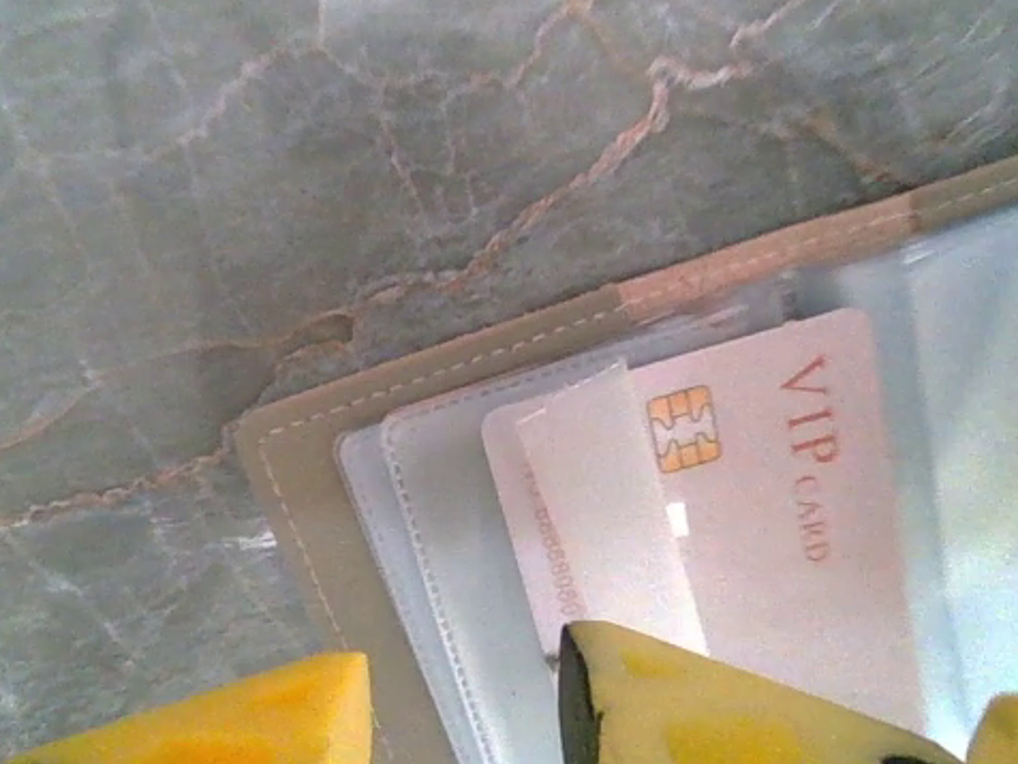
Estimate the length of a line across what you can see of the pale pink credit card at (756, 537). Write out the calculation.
Real size: about 5.6 cm
Opposite edges: (519, 571), (896, 518)
Apparent size = sqrt((896 - 519)^2 + (571 - 518)^2) = 381 px
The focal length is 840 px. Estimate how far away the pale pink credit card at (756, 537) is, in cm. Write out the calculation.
Depth = focal length * real size / apparent size = 840 * 5.6 / 381 = 12.3 cm
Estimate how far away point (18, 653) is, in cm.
12.9
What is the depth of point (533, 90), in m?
0.114
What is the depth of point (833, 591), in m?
0.124
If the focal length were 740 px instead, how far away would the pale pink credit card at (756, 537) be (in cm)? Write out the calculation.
Depth = focal length * real size / apparent size = 740 * 5.6 / 381 = 10.9 cm
